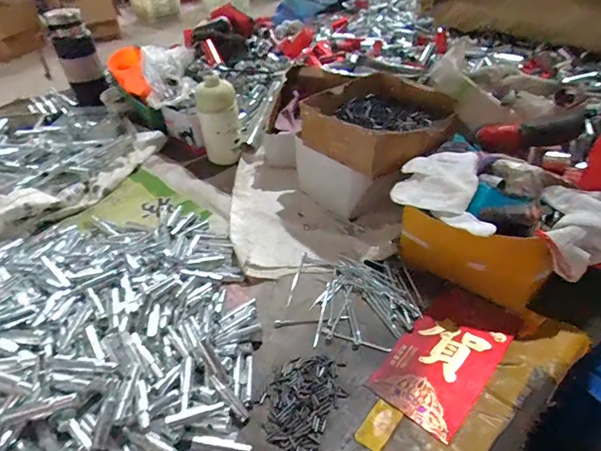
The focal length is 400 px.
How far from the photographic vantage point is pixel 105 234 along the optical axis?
0.572 m

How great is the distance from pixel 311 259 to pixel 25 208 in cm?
39.8

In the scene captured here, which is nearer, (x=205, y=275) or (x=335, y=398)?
(x=335, y=398)

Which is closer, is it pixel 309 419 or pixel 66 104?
pixel 309 419

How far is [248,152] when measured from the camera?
726 millimetres

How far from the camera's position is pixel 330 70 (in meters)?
0.696

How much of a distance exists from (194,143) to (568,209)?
0.597 meters

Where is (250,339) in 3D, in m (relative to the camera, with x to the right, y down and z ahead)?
(-0.055, 0.125, 0.437)

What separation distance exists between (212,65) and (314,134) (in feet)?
1.446

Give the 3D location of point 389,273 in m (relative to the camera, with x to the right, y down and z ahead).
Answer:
(0.109, 0.059, 0.487)

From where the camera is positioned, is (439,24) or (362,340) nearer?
(362,340)

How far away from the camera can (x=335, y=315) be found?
453 mm

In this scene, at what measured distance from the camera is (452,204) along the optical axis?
43.7 centimetres

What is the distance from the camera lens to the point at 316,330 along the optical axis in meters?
0.445

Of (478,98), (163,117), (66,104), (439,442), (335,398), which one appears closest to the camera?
(439,442)

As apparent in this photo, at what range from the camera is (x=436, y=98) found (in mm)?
585

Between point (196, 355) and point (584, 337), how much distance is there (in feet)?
1.278

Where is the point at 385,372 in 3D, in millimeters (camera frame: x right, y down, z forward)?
(84, 146, 397)

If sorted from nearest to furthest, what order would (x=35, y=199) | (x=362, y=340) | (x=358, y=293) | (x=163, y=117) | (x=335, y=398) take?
(x=335, y=398) < (x=362, y=340) < (x=358, y=293) < (x=35, y=199) < (x=163, y=117)

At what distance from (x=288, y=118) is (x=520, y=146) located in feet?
1.303

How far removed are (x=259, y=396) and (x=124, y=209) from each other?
15.48 inches

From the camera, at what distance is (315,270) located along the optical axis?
0.515m

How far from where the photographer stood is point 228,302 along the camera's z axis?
1.592 ft
